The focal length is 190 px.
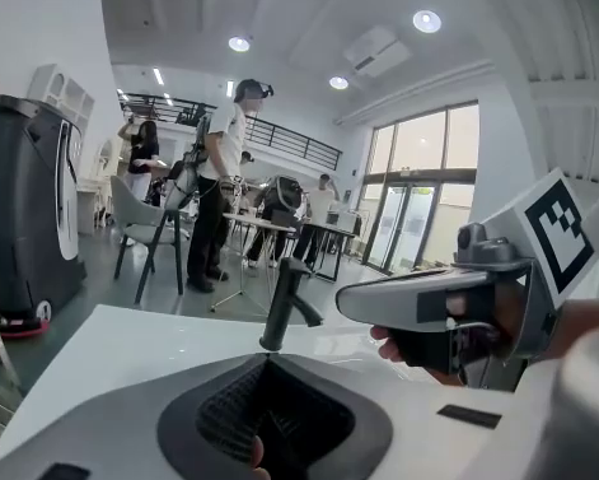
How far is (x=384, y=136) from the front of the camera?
5153mm

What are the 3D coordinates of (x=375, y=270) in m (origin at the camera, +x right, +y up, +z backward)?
(1.827, -0.697, -4.503)

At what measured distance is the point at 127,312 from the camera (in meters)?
0.248

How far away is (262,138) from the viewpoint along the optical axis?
5112 mm

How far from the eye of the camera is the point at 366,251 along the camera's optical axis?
502.7cm

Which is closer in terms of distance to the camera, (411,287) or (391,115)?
(411,287)

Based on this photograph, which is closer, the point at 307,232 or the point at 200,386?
the point at 200,386

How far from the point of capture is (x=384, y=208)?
4904mm

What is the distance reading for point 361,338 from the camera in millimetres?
456

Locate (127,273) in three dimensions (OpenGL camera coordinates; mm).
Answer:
(-1360, -240, -1146)

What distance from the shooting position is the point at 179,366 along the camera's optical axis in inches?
8.21

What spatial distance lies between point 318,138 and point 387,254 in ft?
12.830

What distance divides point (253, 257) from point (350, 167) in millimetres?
4672

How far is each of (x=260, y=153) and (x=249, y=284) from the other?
178.21 inches

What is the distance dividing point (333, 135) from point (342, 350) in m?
6.602

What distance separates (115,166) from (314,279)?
3985mm

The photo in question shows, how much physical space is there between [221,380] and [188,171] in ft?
4.777

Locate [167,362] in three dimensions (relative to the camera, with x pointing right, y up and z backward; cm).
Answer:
(-18.7, -17.7, -20.3)

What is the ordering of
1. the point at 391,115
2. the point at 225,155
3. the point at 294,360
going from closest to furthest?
1. the point at 294,360
2. the point at 225,155
3. the point at 391,115

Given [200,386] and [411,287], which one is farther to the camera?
[411,287]

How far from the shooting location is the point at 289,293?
11.97 inches

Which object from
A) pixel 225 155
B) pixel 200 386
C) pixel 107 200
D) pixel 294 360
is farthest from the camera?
pixel 107 200

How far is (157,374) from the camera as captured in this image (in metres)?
0.179
